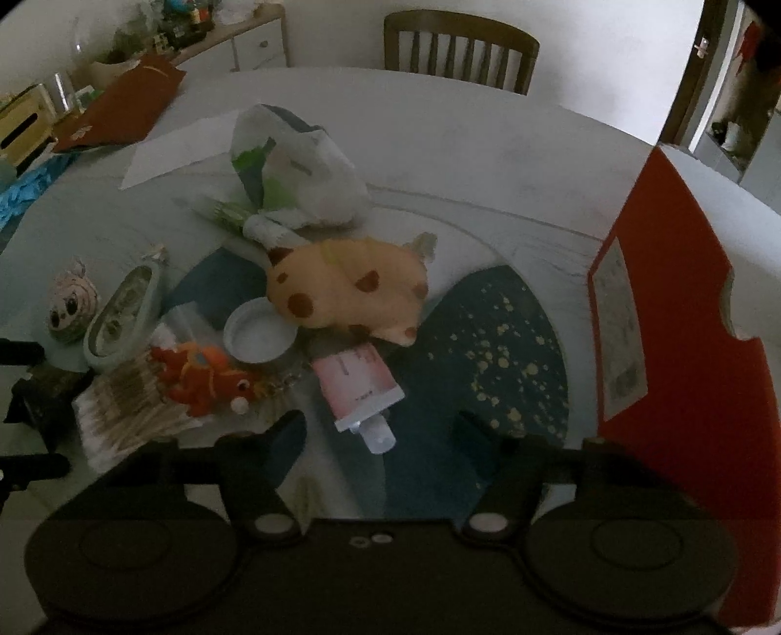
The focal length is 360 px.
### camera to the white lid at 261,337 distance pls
17.5 centimetres.

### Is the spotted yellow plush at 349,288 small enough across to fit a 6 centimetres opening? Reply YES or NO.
YES.

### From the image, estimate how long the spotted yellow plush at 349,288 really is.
7.5 centimetres.

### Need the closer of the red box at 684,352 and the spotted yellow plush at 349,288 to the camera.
The red box.

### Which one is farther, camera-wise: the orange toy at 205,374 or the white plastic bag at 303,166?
The white plastic bag.

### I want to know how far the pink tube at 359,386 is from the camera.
14.6 centimetres.

